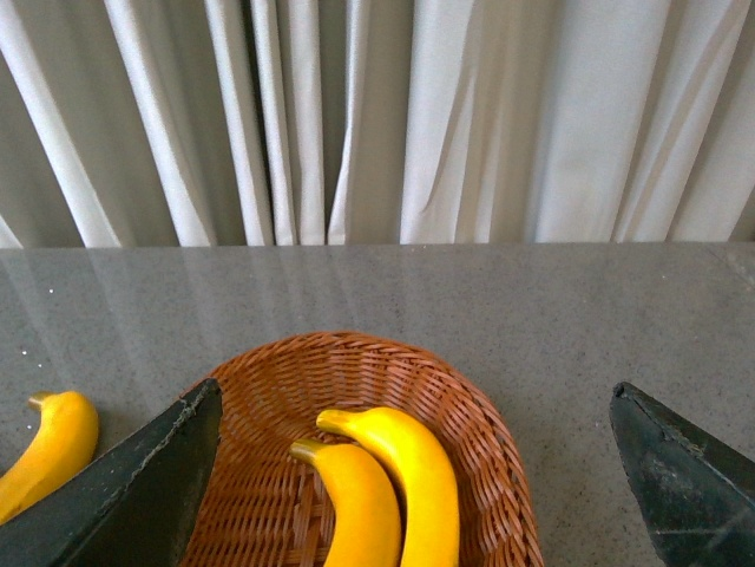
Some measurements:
Align with the banana at x=61, y=448: left or right? Tell me briefly.
Left.

Which direction and how far sideways to align the fingertips with the woven basket at x=266, y=513? Tell me briefly.
Around 82 millimetres to the left.

Up or down from the gripper's aim in the wrist cam: how far to the woven basket at x=266, y=513? Tell me briefly.
Move 214 millimetres down.

